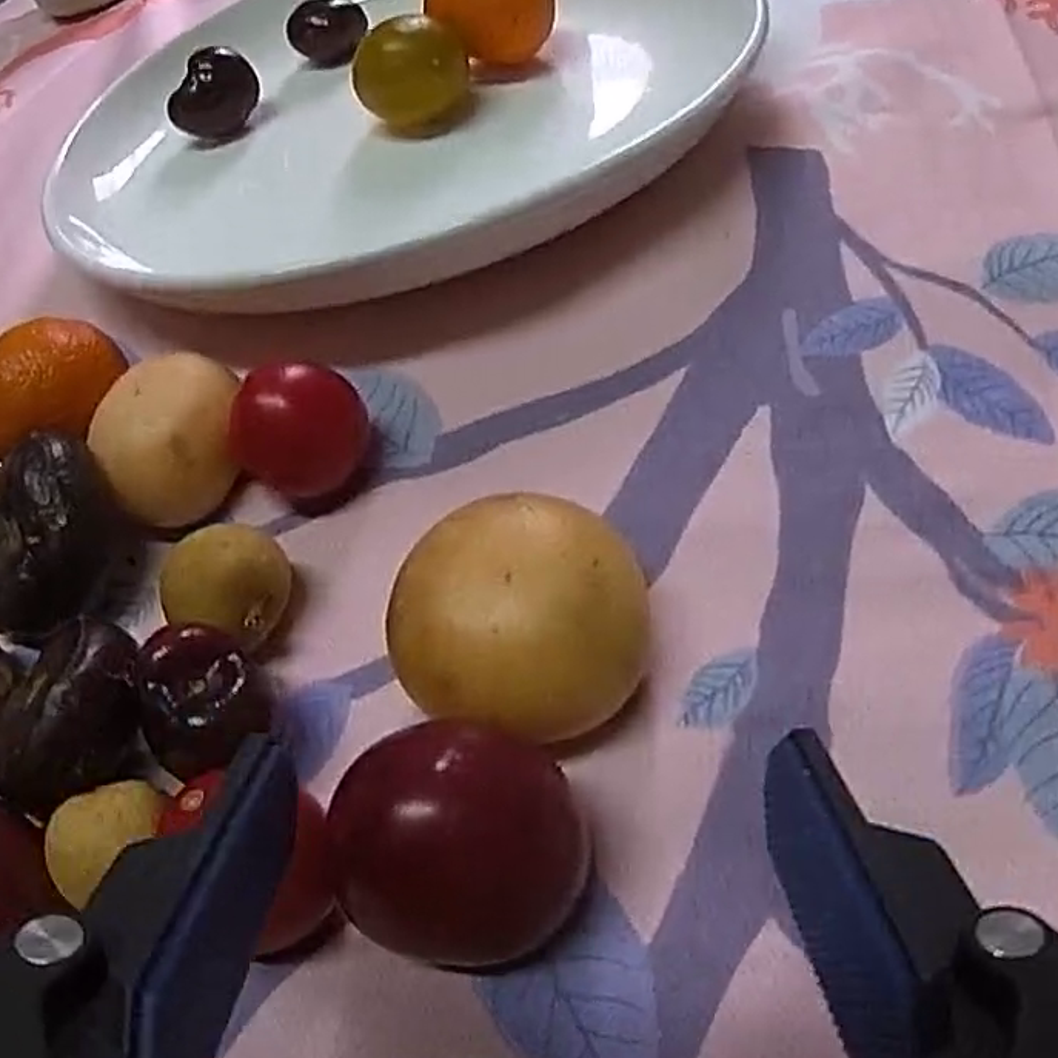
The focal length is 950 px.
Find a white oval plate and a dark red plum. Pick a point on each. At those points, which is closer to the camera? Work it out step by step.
White oval plate: at (670, 76), depth ≈ 29.1 cm
Dark red plum: at (462, 841), depth ≈ 12.5 cm
Comparison: 12.5 < 29.1
Closer to the camera: dark red plum
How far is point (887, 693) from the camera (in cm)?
15.6
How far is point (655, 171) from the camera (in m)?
0.236
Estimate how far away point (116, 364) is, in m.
0.229
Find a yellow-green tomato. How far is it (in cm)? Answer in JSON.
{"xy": [411, 71], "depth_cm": 28.1}
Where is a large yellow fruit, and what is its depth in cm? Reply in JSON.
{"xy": [519, 641], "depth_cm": 15.1}
